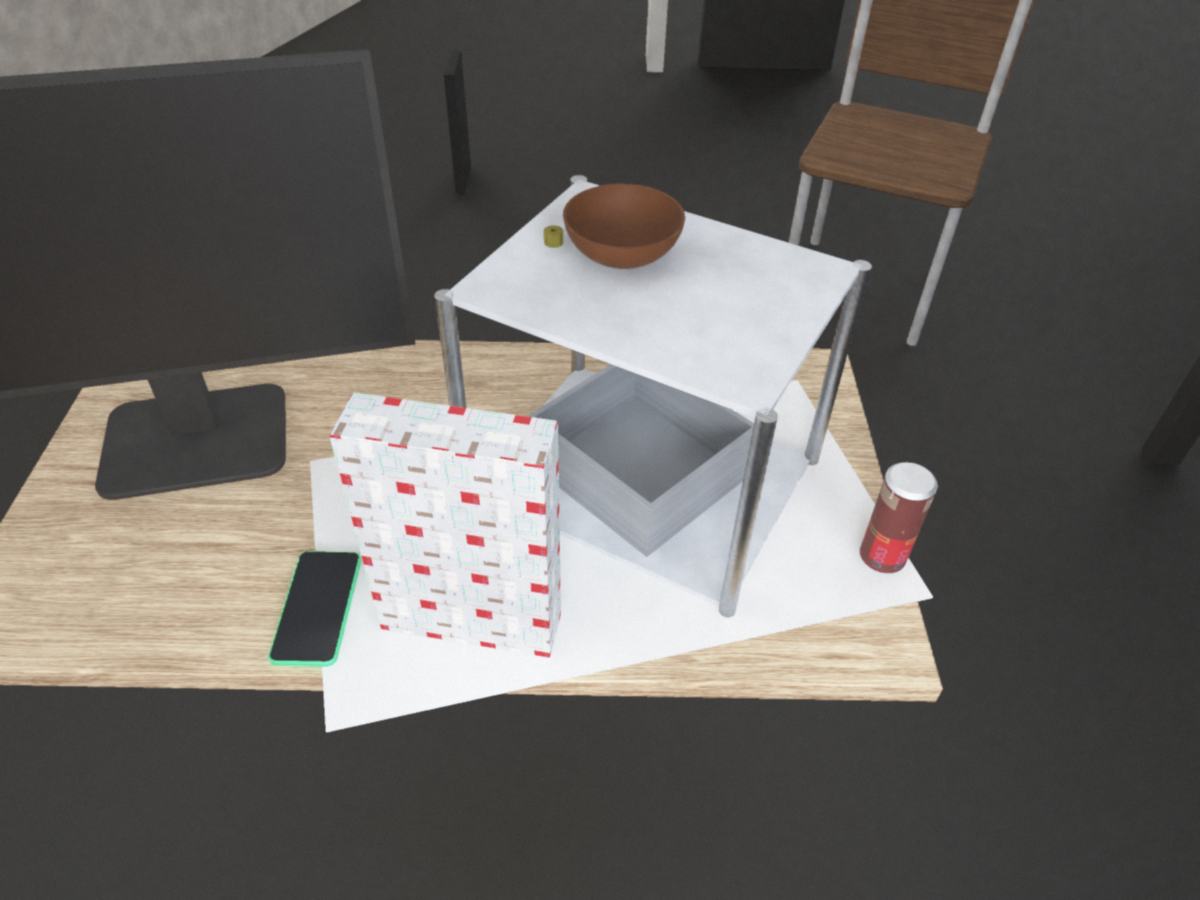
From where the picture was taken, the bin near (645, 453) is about 115 cm away.
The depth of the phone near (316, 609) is 98 cm.
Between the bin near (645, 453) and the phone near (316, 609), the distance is 43 cm.
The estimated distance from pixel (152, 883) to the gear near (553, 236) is 130 cm.
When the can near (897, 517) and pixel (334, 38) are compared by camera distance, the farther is pixel (334, 38).
